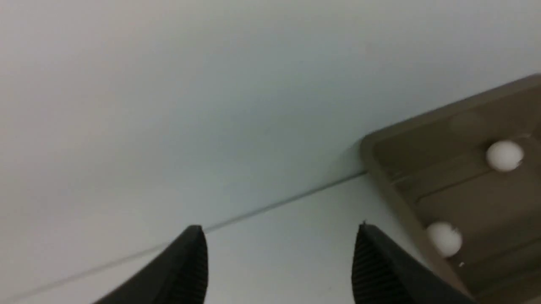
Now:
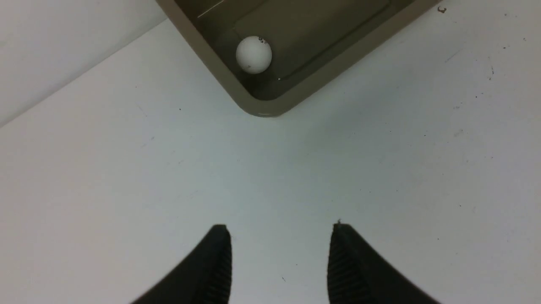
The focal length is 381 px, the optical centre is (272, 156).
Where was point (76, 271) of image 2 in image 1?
out of view
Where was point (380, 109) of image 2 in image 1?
out of view
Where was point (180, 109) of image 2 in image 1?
hidden
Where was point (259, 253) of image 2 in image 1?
out of view
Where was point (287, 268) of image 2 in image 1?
out of view
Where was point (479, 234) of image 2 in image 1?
out of view
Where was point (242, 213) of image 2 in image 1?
out of view
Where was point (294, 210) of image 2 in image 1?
out of view
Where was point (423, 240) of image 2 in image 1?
out of view
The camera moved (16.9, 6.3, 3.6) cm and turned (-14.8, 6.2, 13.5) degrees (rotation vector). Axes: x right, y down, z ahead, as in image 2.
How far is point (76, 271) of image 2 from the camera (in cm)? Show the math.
In image 1: out of view, so can't triangulate
Depth by eye: about 37.9 cm
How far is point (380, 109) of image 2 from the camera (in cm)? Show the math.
In image 1: out of view, so can't triangulate
Depth by eye: about 42.0 cm
